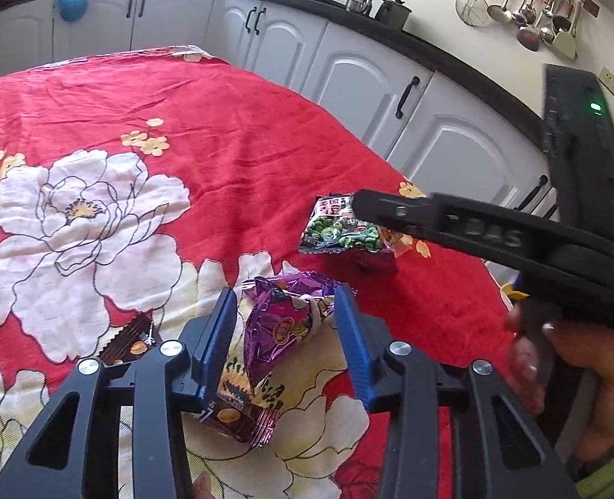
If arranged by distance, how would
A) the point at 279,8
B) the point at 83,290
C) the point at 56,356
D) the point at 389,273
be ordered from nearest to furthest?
the point at 56,356 < the point at 83,290 < the point at 389,273 < the point at 279,8

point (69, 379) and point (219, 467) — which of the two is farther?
point (219, 467)

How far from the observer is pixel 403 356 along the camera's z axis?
0.08 meters

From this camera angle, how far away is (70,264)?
0.12 m

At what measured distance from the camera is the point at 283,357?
140mm

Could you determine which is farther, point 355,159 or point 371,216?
point 355,159

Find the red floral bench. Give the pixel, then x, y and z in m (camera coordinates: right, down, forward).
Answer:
[237,128], at (-0.069, -0.121, 0.260)

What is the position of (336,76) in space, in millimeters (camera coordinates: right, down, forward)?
(100, -525, 753)

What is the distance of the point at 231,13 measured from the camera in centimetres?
94.8

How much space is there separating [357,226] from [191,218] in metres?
0.11

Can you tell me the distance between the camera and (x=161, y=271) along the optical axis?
5.63 inches

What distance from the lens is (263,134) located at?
0.27 metres

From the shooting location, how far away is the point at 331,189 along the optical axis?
0.825 feet

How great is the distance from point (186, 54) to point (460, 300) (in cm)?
53.6

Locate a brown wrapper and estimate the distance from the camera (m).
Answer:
[237,405], 0.105 m

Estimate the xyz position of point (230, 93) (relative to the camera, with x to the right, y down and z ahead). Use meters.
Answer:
(-0.093, -0.193, 0.307)

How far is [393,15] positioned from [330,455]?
4.475 feet

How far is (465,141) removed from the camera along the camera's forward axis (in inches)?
22.39

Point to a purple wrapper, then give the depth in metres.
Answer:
(283, 327), 0.127 metres

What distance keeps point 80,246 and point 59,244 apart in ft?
0.05
